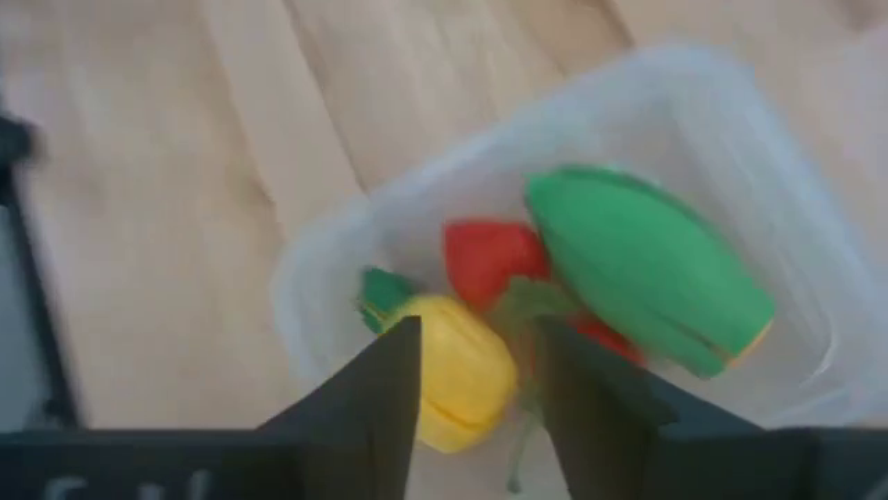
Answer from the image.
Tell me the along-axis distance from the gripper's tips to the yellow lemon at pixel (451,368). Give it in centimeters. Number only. 3.3
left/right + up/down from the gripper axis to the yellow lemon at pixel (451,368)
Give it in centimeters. left by 0.7, then down by 3.5
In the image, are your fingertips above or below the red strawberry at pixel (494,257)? below
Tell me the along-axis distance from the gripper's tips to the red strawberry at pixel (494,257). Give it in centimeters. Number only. 5.5
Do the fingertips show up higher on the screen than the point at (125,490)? yes
